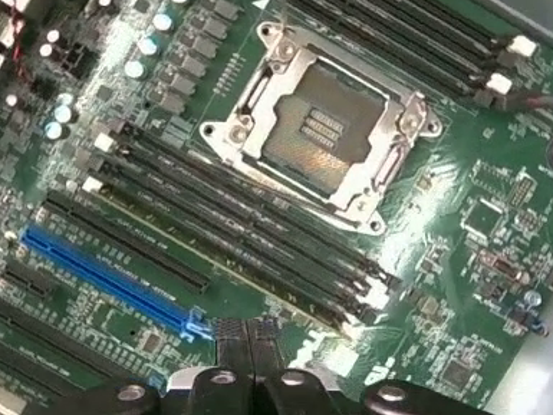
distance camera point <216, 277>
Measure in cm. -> approximately 28.5 centimetres
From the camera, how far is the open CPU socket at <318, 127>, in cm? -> approximately 28.0 centimetres
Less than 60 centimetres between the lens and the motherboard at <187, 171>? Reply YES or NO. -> YES
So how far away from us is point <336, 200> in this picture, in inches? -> approximately 11.1 inches
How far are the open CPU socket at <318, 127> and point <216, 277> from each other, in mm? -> approximately 90 millimetres
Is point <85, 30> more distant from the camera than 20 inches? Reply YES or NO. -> NO
